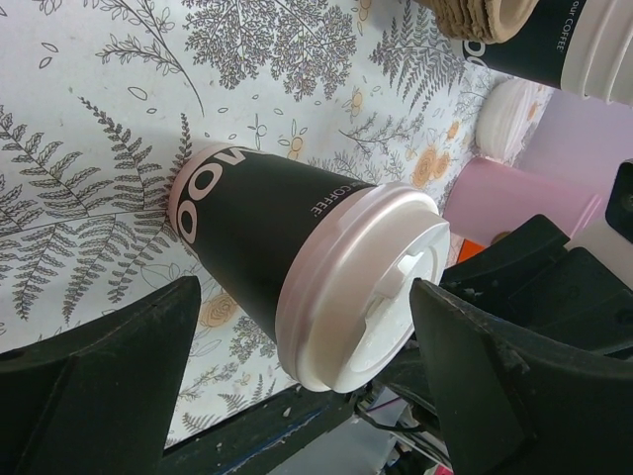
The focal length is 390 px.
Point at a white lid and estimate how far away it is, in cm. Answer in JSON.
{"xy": [343, 322], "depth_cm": 12.4}
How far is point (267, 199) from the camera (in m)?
0.15
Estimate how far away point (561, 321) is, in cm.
18.2
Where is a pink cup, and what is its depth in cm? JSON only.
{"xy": [496, 197], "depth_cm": 45.0}
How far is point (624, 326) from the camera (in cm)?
16.4
